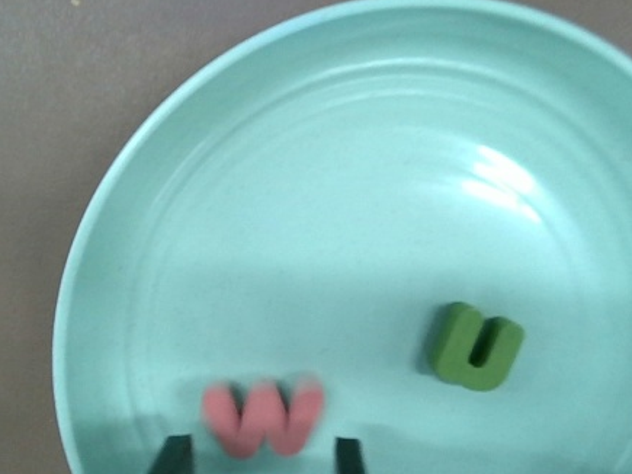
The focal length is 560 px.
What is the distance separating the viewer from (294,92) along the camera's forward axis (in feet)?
0.51

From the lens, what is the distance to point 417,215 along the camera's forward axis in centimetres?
17.1

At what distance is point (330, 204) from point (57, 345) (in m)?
0.08

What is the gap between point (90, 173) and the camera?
0.544 feet

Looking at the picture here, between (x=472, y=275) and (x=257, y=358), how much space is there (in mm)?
71

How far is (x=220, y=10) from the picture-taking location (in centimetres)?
16.5

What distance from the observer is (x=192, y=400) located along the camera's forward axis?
0.17 meters

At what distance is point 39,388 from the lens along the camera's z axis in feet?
0.56

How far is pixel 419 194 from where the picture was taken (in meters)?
0.17

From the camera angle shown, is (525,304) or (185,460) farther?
(525,304)

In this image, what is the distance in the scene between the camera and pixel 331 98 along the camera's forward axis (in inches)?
6.27

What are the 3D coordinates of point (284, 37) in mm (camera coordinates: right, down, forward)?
(-8, -49, 141)

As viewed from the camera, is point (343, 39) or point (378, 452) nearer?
point (343, 39)

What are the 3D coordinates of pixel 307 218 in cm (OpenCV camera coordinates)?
(-0.3, -0.5, 16.8)

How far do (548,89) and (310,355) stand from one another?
4.05 inches

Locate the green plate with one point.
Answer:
(416, 163)

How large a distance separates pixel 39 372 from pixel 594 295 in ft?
0.58
